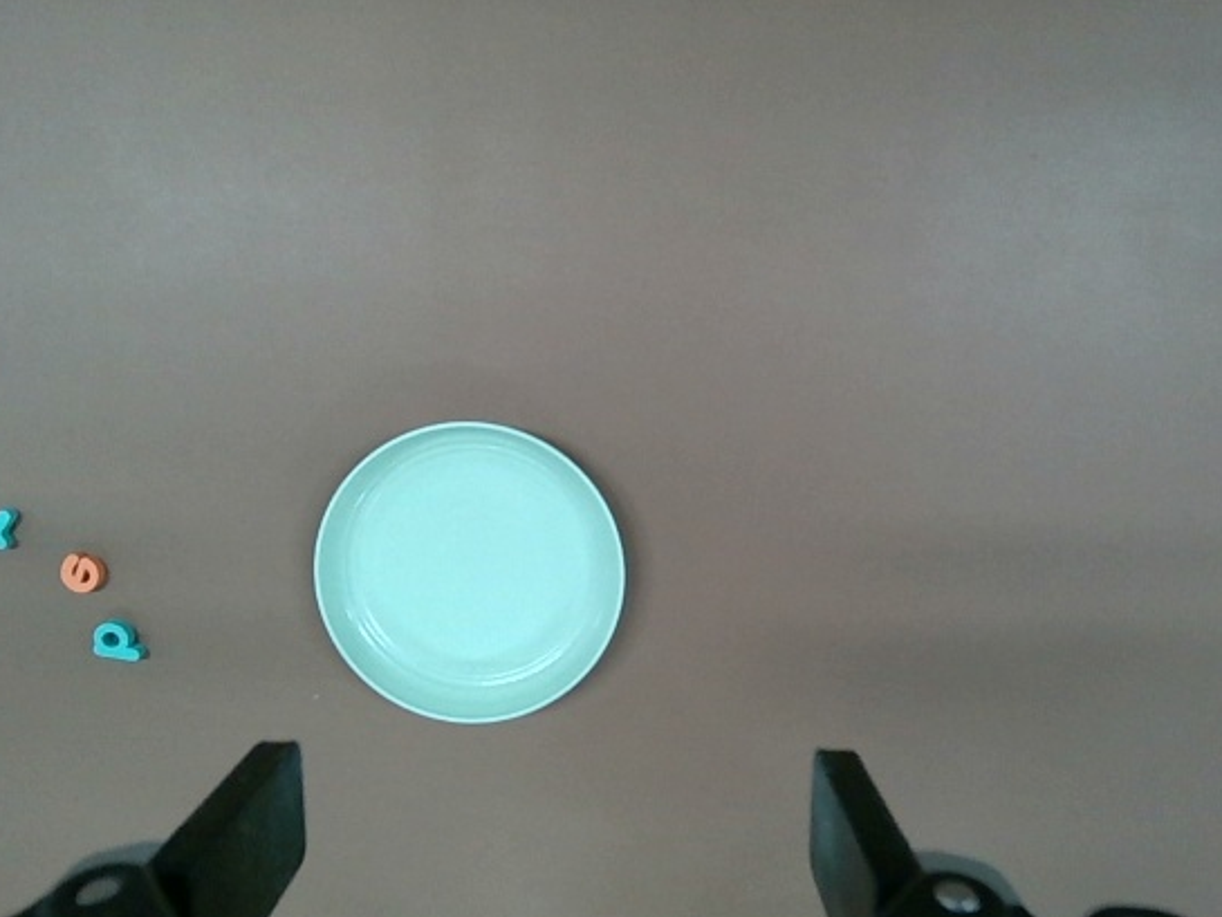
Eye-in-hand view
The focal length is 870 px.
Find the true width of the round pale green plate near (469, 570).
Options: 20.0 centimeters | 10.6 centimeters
20.0 centimeters

